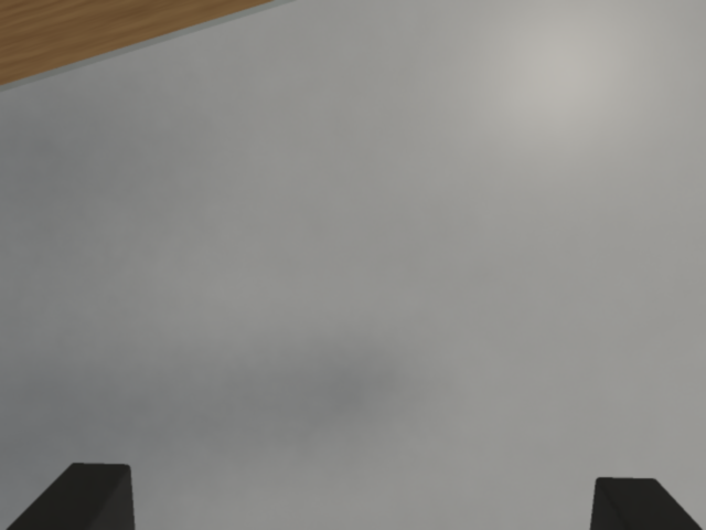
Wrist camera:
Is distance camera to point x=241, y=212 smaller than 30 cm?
Yes.
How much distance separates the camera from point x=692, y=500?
Approximately 21.0 cm.
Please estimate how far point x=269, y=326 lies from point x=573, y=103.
Approximately 10.8 cm.
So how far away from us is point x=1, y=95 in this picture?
Approximately 17.9 cm.
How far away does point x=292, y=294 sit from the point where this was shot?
Approximately 19.3 cm.
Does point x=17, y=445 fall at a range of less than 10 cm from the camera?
No.
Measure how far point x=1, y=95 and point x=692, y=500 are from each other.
Approximately 24.2 cm.
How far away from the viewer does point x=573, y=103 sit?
Approximately 18.1 cm.
